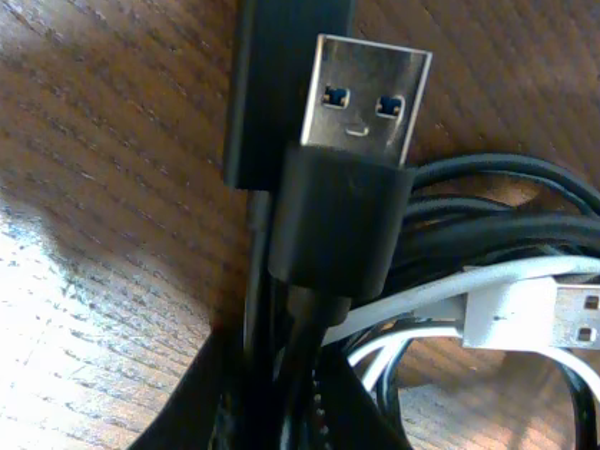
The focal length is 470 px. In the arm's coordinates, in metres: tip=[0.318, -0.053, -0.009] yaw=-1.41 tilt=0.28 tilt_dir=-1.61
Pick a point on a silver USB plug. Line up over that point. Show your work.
Silver USB plug: at (370, 76)
Going straight down, the gripper lands at: (263, 344)
Error right in the image ≈ 0.007 m
Error up in the image ≈ 0.062 m
Image right, in the arm's axes = (cos(yaw), sin(yaw)) = (cos(-1.41), sin(-1.41)) = (0.160, -0.987)
Image up, in the arm's axes = (-sin(yaw), cos(yaw)) = (0.987, 0.160)
Move = error right × image right + error up × image up = 0.007 × (0.160, -0.987) + 0.062 × (0.987, 0.160) = (0.062, 0.003) m
Goal = tip + move = (0.318, -0.053) + (0.062, 0.003) = (0.380, -0.050) m
Length of the move = √(0.062² + 0.003²) = 0.062 m
Already lined up (within 0.02 m)? 0.062 ≥ 0.02, so no
